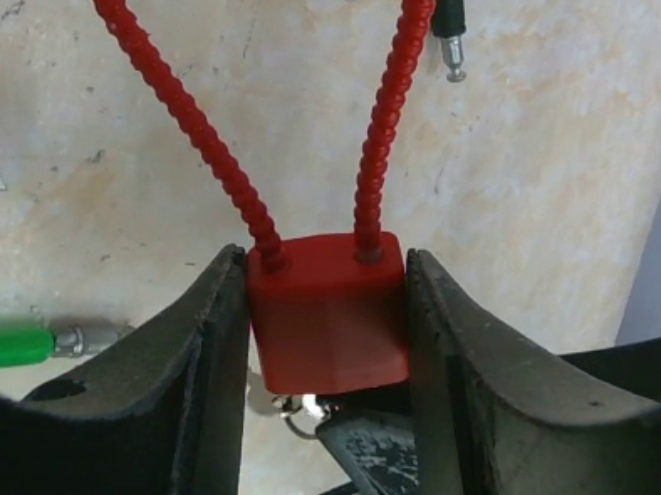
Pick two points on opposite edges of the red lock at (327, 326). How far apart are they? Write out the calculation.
True size ~ 3.5 cm
Edges: (322, 236), (331, 395)
Size in the image = sqrt((331 - 322)**2 + (395 - 236)**2) = 159 px
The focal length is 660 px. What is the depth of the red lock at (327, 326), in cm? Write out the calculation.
Distance from the camera = focal length * true size / size in the image = 660 * 3.5 / 159 = 14.5 cm
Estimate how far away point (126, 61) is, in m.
0.218
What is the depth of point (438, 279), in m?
0.122
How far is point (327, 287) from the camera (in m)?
0.131
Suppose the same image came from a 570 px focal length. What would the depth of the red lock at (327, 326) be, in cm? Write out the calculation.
Distance from the camera = focal length * true size / size in the image = 570 * 3.5 / 159 = 12.5 cm
